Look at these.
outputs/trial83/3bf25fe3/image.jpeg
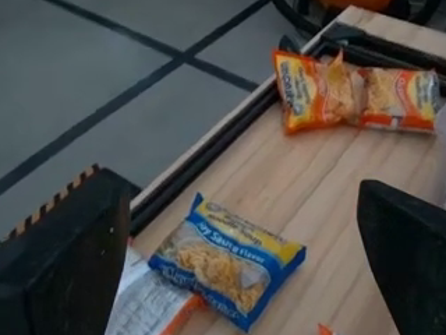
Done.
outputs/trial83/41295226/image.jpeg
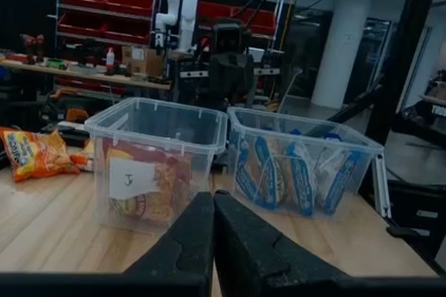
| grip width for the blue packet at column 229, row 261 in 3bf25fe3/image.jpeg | 11.9cm |
